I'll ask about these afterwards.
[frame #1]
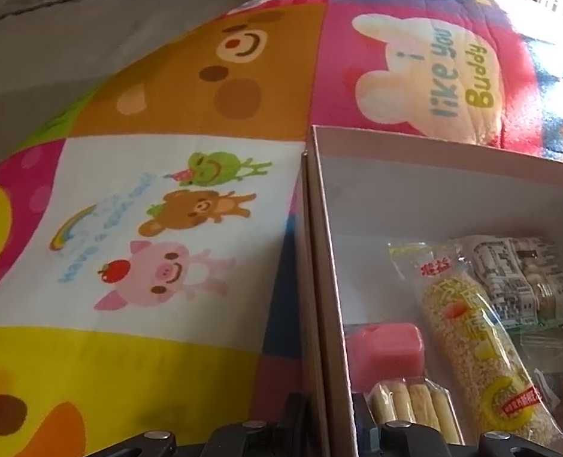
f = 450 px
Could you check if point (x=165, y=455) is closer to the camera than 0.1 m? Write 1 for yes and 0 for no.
1
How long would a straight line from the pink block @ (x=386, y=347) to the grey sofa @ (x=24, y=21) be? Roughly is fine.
1.20 m
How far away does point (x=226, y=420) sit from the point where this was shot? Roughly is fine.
0.16 m
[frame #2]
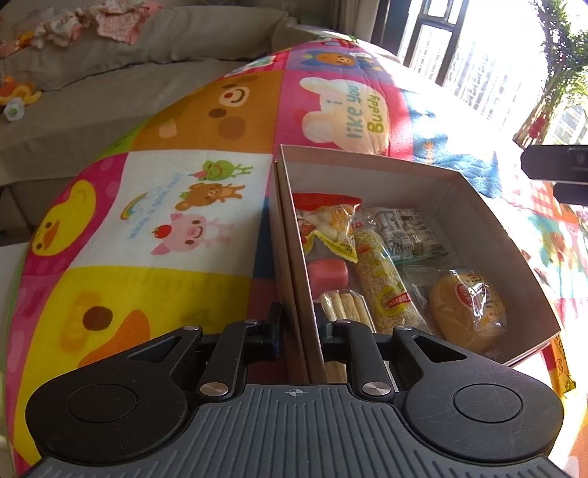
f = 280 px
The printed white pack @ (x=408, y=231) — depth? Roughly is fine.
0.24 m
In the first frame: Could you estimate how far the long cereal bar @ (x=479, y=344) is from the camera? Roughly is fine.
0.17 m
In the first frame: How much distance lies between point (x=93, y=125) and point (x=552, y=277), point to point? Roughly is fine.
0.35 m
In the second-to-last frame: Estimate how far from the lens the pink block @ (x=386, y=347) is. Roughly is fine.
0.17 m
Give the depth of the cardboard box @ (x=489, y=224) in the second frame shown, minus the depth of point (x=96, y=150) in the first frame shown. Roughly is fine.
-0.12 m
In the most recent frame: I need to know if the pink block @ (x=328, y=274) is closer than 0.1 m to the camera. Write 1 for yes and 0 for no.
0
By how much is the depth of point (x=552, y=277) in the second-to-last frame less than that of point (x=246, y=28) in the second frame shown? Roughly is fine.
0.71 m
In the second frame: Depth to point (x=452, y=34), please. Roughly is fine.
1.92 m
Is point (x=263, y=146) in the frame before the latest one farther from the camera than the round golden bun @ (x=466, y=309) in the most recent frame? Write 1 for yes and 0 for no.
1
